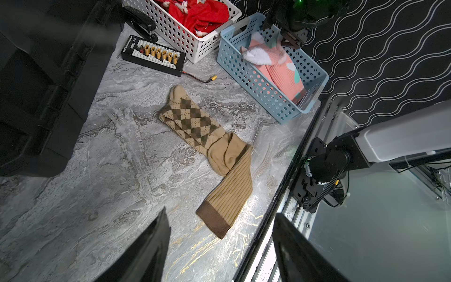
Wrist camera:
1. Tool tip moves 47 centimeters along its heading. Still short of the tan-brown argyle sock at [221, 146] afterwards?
Nope.
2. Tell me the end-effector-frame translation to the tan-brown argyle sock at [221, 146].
Left: 0.1 centimeters, down: 9.9 centimeters, forward: 24.7 centimeters.
